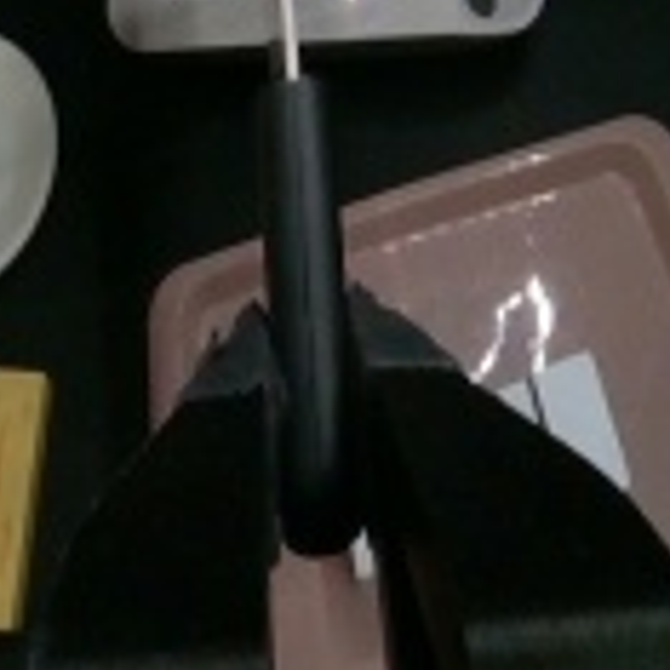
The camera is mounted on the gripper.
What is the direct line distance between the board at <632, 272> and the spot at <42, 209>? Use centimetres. Approximately 25.2 cm
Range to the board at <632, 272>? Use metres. Approximately 0.352 m
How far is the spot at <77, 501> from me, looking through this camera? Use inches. Approximately 14.4 in
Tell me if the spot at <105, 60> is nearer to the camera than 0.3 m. No
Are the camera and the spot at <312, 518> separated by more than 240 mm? No
